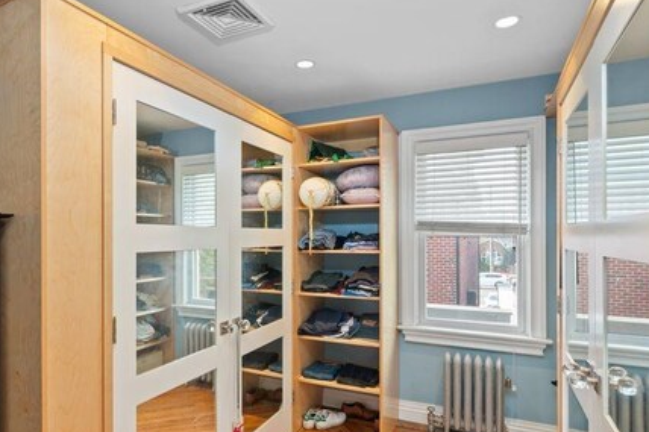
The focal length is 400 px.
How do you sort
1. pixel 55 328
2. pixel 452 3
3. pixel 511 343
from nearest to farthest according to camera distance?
pixel 55 328 < pixel 452 3 < pixel 511 343

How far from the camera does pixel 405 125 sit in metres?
3.27

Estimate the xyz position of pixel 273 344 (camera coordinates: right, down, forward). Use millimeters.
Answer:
(-357, 884, 2629)

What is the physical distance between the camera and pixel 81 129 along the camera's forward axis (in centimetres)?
133

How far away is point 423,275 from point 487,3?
1.85 m

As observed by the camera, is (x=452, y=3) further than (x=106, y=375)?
Yes

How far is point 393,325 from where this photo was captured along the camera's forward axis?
3.03m

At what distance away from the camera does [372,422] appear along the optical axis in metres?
3.01

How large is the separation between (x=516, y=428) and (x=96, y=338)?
286 centimetres

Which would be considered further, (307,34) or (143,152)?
(307,34)

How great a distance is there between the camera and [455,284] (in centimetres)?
314

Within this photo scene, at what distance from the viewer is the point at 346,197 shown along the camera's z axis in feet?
9.68

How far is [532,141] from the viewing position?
299 cm

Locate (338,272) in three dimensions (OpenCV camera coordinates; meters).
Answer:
(0.10, 0.47, 3.25)

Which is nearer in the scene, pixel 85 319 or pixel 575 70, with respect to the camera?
pixel 85 319

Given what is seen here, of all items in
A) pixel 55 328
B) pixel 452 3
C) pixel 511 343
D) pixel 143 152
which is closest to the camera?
pixel 55 328

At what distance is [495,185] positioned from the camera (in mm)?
3077

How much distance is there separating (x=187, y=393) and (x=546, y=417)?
2455mm

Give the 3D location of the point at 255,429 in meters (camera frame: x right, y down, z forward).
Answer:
(-0.44, 1.34, 2.35)

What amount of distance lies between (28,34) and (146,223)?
0.76 meters

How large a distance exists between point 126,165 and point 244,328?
47.0 inches

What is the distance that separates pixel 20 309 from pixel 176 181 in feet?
2.78

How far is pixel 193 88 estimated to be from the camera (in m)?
1.90
